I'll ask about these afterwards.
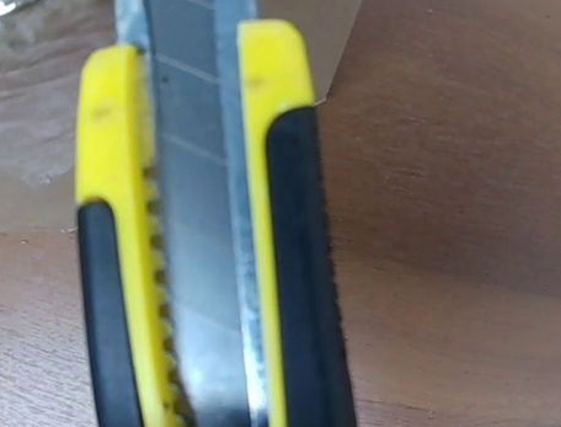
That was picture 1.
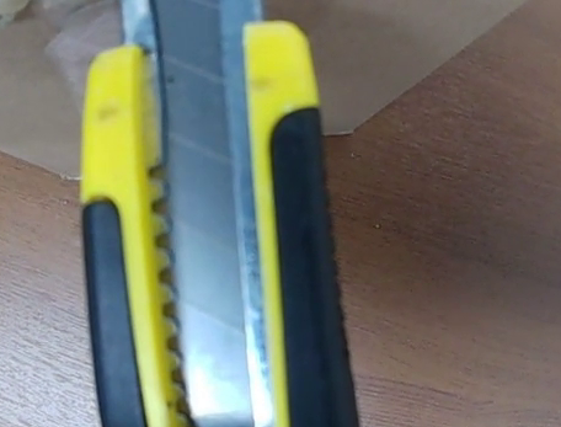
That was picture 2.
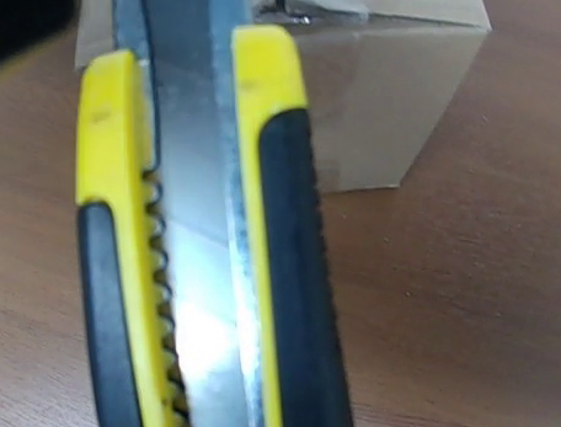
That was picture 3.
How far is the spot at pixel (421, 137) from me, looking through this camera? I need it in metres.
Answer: approx. 0.224 metres
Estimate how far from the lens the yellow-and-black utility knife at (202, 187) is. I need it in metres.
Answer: approx. 0.062 metres
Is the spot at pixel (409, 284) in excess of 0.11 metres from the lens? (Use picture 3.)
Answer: yes
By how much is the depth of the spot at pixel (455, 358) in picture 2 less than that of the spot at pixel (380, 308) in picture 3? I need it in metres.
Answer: 0.050 metres
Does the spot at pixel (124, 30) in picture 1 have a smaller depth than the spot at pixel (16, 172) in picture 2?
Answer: yes
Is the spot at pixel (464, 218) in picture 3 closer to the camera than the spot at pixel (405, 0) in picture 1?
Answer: no
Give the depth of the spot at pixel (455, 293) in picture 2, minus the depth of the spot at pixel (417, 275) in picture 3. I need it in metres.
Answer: -0.054 metres
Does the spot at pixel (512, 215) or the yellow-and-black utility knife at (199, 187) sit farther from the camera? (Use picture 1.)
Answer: the spot at pixel (512, 215)
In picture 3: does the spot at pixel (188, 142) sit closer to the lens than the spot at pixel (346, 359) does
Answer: yes
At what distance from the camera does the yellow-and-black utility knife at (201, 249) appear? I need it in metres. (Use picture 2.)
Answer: approx. 0.060 metres
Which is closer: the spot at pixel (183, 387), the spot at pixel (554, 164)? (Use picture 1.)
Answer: the spot at pixel (183, 387)
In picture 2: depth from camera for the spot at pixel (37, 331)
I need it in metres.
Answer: approx. 0.214 metres
